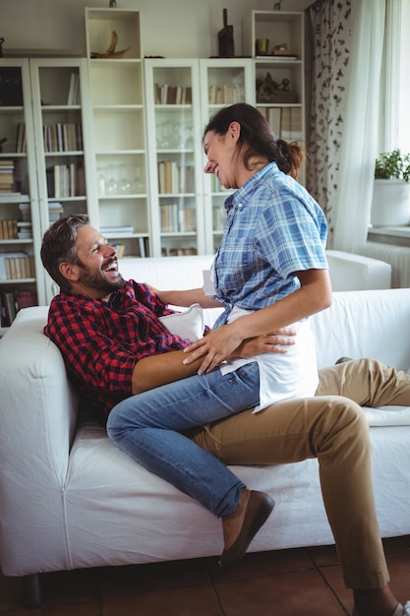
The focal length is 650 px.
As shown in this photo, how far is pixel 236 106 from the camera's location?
1653mm

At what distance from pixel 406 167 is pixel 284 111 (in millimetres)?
1368

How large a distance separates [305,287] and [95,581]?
972mm

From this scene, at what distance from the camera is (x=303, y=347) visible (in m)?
1.63

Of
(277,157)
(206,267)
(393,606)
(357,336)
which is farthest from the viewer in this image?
(206,267)

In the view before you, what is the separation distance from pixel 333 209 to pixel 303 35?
139cm

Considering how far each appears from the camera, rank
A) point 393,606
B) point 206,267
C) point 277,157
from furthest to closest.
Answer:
point 206,267 > point 277,157 > point 393,606

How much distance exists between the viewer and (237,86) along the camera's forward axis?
4.92 metres

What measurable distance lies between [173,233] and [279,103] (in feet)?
4.29

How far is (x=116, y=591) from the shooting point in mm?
1696

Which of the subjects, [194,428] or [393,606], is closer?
[393,606]

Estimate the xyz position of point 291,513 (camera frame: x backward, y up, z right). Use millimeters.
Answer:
(-1702, -534, 225)

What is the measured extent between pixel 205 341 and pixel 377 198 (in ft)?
9.29

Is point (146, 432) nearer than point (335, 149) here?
Yes

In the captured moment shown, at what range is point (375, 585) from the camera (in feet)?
4.56

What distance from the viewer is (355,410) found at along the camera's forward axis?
1484mm

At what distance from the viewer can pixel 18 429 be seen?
61.6 inches

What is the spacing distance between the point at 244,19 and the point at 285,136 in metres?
1.00

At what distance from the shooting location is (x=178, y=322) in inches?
77.3

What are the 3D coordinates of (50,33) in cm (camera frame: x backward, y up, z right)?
(-491, 206, -116)

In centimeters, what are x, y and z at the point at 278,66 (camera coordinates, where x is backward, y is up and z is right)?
(-509, 188, 57)

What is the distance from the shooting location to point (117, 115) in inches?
197

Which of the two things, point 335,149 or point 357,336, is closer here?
point 357,336
